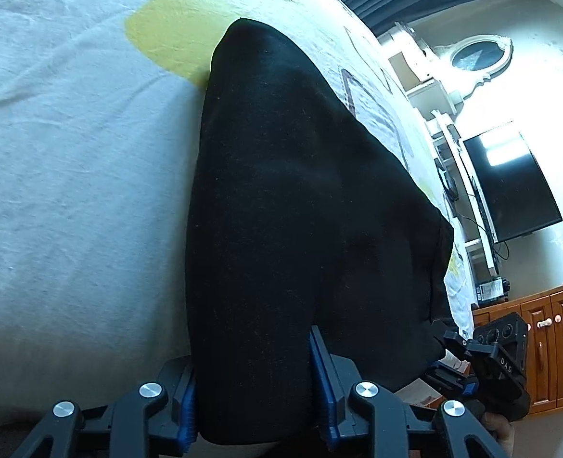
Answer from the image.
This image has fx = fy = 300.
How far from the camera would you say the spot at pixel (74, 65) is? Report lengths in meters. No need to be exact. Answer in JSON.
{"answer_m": 0.11}
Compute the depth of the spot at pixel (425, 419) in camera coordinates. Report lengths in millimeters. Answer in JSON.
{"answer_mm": 64}
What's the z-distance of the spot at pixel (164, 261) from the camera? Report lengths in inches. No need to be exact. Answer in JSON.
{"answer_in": 5}
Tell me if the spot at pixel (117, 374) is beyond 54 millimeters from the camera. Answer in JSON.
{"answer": true}
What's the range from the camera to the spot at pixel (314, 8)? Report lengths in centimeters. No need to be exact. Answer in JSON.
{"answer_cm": 61}
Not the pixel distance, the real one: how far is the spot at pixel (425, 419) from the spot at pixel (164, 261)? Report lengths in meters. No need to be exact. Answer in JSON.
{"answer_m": 0.12}
